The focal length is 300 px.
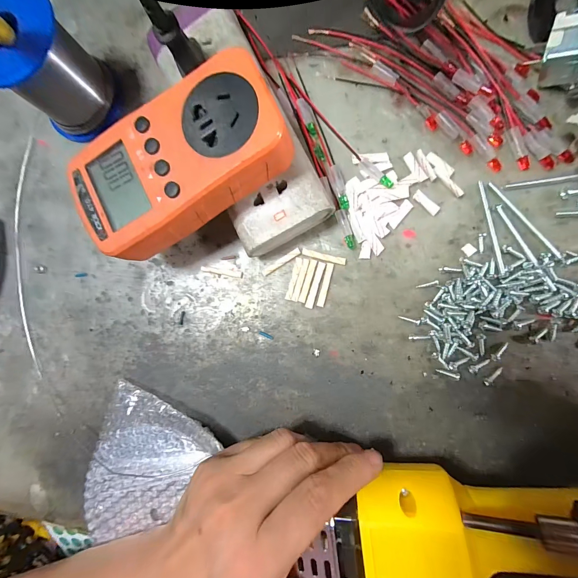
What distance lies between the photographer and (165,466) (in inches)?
7.34

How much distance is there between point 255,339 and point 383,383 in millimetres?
91

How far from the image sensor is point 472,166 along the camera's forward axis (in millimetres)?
199

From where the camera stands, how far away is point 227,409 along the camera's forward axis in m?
0.208

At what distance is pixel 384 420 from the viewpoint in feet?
0.634

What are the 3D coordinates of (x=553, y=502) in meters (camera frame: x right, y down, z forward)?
(0.124, 0.101, 0.138)

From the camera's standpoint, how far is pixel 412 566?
5.45 inches

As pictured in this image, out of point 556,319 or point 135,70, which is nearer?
point 556,319

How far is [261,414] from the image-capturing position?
20.4 centimetres

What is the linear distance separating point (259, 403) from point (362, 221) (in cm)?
14.3

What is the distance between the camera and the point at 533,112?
191mm

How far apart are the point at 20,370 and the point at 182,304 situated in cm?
14.7

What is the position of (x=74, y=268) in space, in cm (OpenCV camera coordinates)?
(-17.1, -1.5, 23.1)

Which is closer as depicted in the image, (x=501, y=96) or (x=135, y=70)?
(x=501, y=96)

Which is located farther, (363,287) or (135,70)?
(135,70)

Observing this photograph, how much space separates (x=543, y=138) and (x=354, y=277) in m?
0.139

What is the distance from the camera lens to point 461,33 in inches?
7.88

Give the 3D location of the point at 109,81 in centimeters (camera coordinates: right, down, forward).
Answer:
(-13.9, -15.9, 23.1)

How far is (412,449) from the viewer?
190mm

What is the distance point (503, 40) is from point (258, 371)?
270mm

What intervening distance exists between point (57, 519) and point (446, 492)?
284 mm
